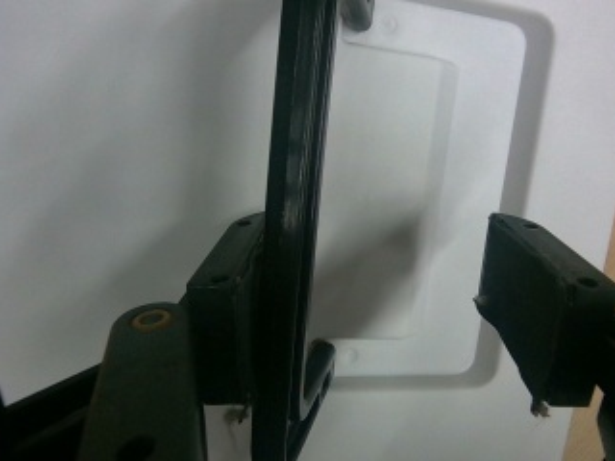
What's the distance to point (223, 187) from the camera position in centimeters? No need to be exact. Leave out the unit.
12

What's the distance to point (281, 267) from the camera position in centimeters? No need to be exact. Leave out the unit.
7

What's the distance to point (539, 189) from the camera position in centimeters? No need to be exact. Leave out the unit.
13

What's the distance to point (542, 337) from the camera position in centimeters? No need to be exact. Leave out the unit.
7

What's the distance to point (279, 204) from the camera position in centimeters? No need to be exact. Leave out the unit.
7

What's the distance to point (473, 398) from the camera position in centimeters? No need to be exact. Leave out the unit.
13

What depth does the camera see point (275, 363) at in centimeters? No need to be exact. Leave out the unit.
7

